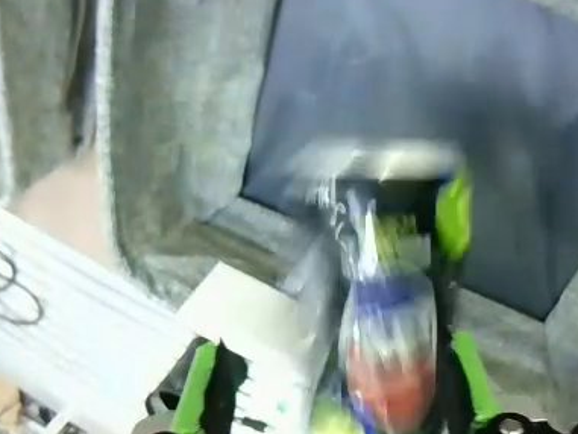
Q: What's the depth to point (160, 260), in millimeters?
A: Maybe 310 mm.
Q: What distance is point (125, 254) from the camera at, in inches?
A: About 11.6 in.
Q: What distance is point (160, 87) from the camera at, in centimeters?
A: Looks like 27.6 cm.
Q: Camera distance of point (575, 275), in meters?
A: Estimated at 0.284 m.
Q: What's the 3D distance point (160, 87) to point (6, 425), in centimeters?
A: approx 84.7 cm
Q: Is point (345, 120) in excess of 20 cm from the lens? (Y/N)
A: Y
